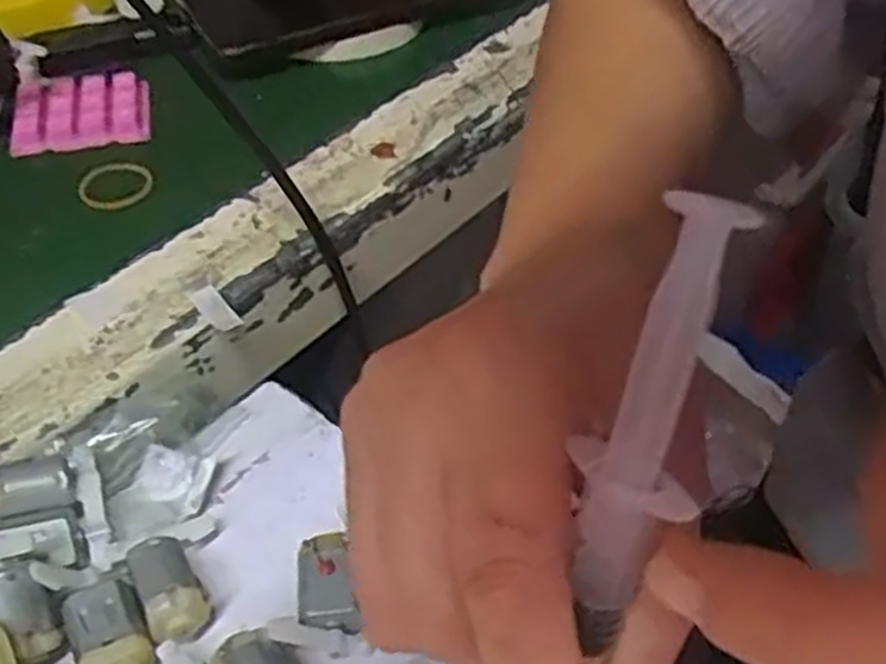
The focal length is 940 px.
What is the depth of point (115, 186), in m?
0.391
